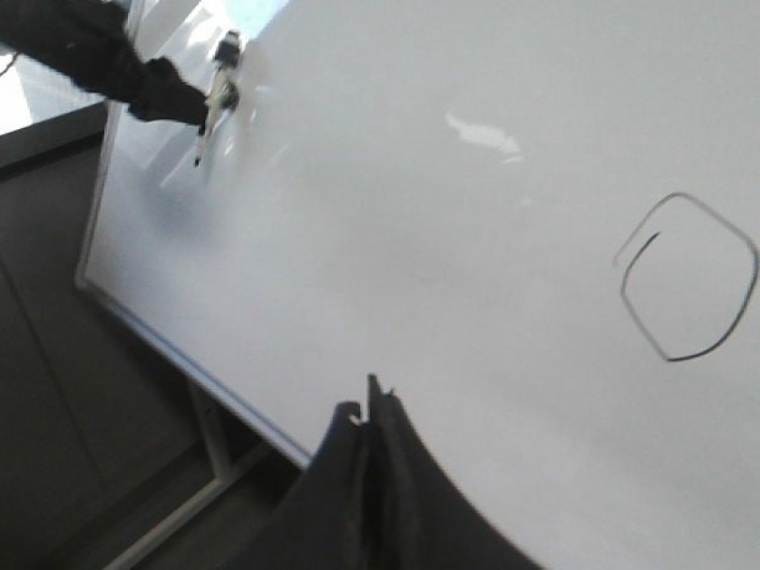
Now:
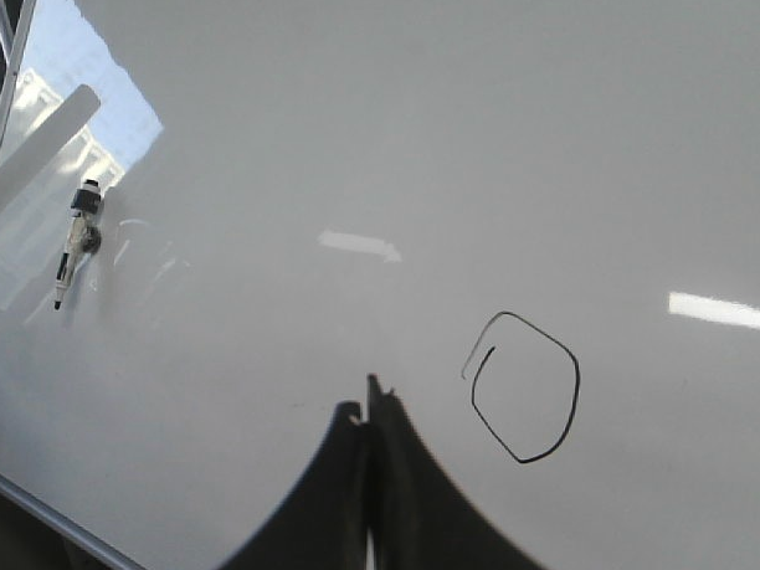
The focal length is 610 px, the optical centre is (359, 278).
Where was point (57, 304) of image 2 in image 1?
[197, 162]
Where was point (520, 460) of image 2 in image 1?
[670, 358]
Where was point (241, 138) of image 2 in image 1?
out of view
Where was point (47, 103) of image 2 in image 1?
out of view
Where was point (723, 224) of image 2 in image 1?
out of view
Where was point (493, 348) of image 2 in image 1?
[657, 234]
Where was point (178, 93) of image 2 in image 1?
out of view
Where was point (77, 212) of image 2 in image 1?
[219, 65]
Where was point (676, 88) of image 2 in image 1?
out of view
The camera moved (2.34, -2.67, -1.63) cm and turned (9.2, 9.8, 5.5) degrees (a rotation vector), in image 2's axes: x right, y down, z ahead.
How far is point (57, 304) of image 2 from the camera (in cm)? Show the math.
In image 1: (197, 162)
Lens distortion: small
With the camera's turn undone = (197, 162) rotated by (-9.2, -9.8, -5.5) degrees = (76, 279)
Disparity in y = 279 - 304 = -25 px
Pixels from centre = 279 - 278 = 1 px
Depth = (focal length * move down - pixels from centre * move ahead) / disparity = (610 * (-2.67) - 1 * (-1.63)) / (-25) = (-1628.7 - (-1.63)) / (-25) = -1627.07 / (-25) = 65.1 cm
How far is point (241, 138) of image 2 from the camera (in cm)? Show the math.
In image 1: out of view, so can't triangulate
Depth ~ 56.3 cm
